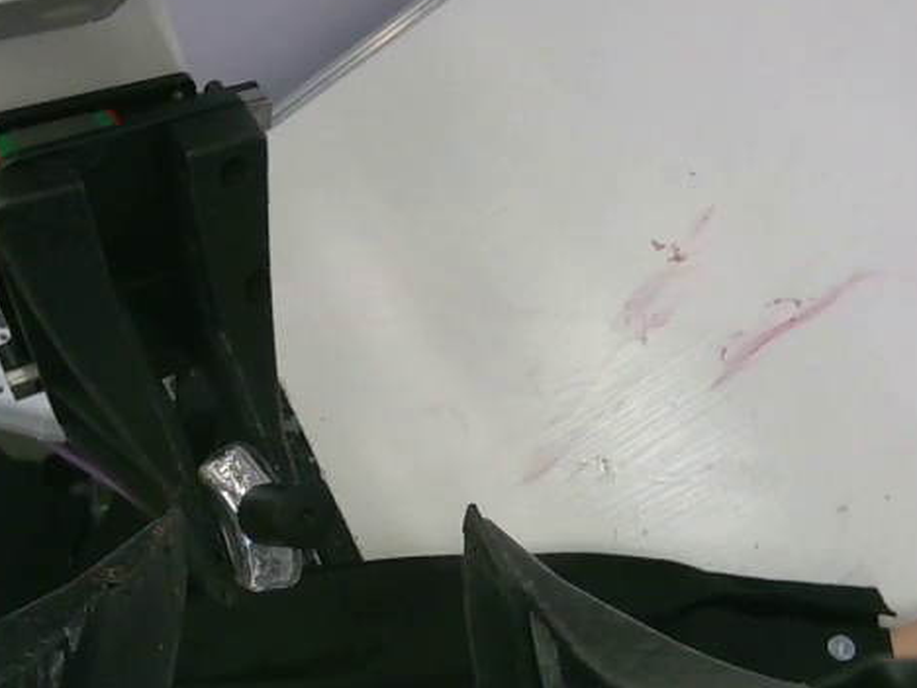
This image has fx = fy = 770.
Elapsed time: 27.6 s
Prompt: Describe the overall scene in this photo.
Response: A pale, scuffed surface with some smears and small specks fills much of the view. A dark mechanical gripper reaches in from the left, with a shiny silvery piece near its tips. Dark fabric runs along the bottom, behind the pointed jaws in the foreground.

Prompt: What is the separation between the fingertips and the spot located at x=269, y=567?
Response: Distance is 53mm.

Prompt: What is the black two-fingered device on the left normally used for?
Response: It is normally used for gripping and holding objects.

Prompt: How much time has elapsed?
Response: The elapsed time is 27.6 seconds.

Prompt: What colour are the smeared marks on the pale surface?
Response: Pinkish red

